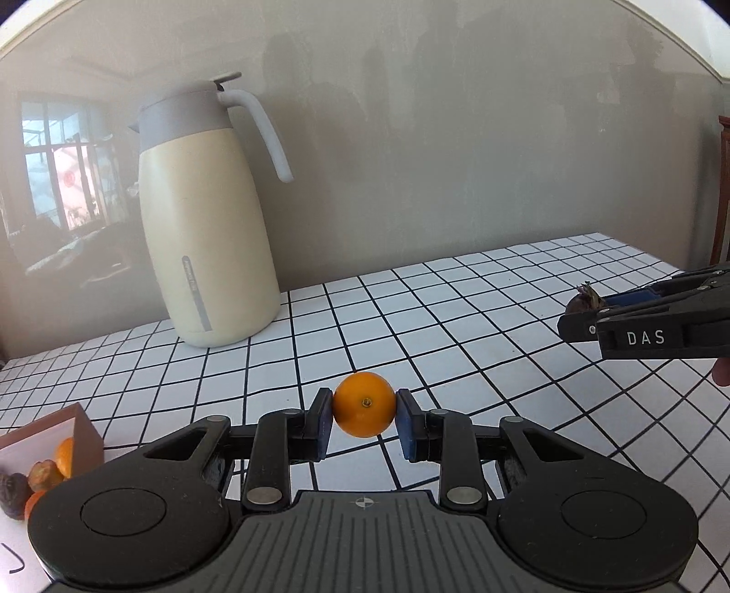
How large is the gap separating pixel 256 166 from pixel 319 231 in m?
0.124

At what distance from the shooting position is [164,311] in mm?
440

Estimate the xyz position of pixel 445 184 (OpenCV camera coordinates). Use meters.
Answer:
(0.115, -0.190, 0.462)

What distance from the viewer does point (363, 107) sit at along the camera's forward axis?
39.1 cm

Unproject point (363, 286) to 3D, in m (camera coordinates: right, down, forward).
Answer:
(-0.002, -0.036, 0.428)

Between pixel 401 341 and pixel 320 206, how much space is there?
229 mm

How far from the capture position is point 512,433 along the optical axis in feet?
0.279

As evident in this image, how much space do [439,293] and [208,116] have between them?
0.315m

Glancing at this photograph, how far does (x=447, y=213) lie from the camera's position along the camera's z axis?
18.95 inches

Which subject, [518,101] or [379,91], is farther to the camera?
[518,101]

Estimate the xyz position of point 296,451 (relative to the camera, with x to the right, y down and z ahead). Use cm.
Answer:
(-2.2, 4.3, 10.1)

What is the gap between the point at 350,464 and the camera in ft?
0.659

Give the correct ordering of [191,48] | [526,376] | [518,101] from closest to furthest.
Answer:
[526,376]
[191,48]
[518,101]

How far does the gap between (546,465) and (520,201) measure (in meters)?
0.530

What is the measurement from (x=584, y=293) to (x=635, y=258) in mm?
362

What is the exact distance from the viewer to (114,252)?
0.388 metres

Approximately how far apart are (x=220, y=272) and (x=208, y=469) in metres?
0.270

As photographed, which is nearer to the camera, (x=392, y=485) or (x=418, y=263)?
(x=392, y=485)

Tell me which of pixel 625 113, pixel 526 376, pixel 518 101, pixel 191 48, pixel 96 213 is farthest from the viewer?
pixel 625 113

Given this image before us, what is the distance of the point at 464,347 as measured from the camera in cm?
29.5

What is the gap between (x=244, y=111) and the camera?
355mm

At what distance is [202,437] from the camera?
0.084 metres

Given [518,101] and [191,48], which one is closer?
[191,48]
